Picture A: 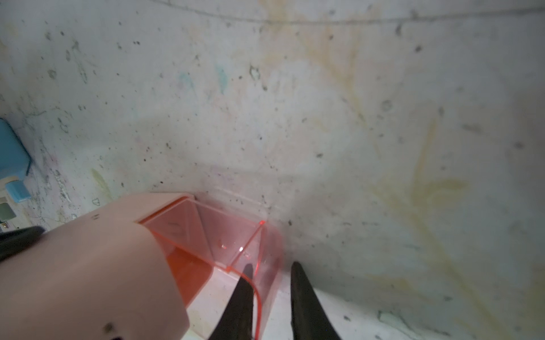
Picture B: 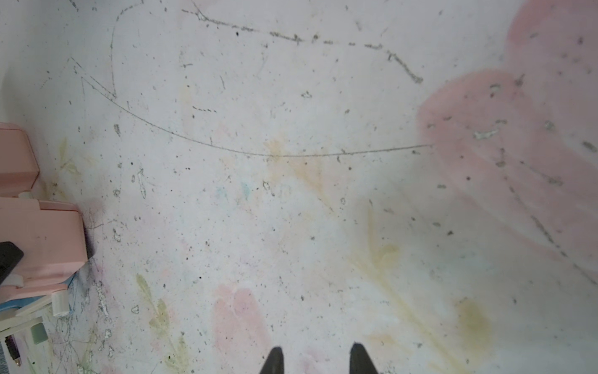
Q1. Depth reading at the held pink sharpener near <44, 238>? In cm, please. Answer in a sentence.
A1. The held pink sharpener near <44, 238> is at a depth of 26 centimeters.

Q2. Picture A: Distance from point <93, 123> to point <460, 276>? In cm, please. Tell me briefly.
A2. Between point <460, 276> and point <93, 123>, the distance is 21 centimeters.

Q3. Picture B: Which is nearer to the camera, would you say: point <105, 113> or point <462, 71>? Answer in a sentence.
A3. Of point <462, 71> and point <105, 113>, the one nearer the lens is point <462, 71>.

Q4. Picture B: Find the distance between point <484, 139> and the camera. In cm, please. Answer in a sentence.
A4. Relative to the camera, point <484, 139> sits at a depth of 10 centimeters.

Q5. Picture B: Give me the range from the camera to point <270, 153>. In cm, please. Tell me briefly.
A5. The image puts point <270, 153> at a depth of 16 centimeters.

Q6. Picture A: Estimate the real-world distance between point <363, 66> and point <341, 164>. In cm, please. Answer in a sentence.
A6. The segment joining point <363, 66> and point <341, 164> has a length of 3 centimeters.

